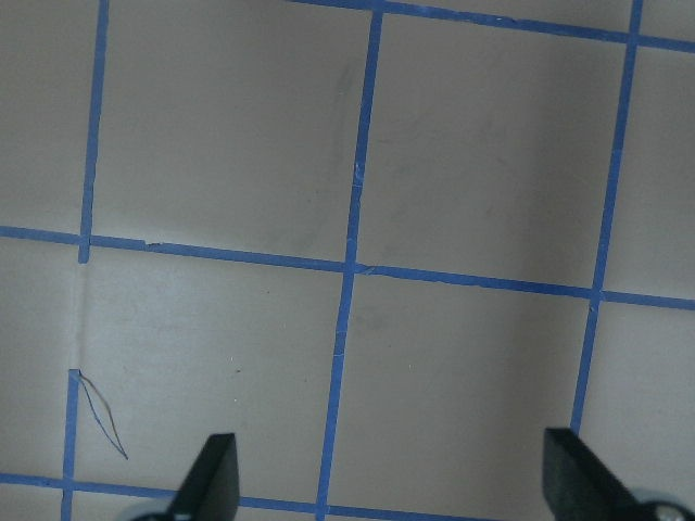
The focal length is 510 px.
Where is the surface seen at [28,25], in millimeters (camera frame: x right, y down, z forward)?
(-286, -210, 447)

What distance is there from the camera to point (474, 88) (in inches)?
18.23

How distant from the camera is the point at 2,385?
475 millimetres

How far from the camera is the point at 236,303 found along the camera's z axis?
475 millimetres

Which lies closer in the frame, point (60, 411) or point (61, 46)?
point (61, 46)

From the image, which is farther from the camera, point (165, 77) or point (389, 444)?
point (389, 444)

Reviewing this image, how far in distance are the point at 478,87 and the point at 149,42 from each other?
0.300 m

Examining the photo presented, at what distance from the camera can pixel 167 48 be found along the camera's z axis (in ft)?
1.483

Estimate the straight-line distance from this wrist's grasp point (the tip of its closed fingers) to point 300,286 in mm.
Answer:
322

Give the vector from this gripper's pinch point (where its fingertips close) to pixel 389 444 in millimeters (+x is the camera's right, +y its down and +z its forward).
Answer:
(27, 121, 331)

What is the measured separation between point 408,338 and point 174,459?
25.4 centimetres

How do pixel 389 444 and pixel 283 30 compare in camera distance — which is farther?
pixel 389 444

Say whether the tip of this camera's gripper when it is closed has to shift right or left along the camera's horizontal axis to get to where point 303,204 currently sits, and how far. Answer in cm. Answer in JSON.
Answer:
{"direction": "left", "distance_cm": 5.5}

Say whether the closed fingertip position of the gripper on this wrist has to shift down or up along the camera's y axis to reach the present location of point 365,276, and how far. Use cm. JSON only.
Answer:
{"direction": "up", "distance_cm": 4.3}

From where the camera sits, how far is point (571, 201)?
0.475m

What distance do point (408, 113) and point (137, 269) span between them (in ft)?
0.950

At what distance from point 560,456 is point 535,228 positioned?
0.373m

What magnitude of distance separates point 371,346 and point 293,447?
12.4 centimetres

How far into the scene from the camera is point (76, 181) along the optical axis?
1.510ft

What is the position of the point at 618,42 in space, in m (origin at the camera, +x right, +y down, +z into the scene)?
(0.247, -0.201, 0.463)

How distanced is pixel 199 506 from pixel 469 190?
0.407 m

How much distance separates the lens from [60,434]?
480 millimetres

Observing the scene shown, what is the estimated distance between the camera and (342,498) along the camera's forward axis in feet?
1.622

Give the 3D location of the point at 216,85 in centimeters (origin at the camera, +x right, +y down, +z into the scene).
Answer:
(-12.0, -15.9, 45.6)

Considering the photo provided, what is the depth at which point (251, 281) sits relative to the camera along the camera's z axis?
1.552 ft
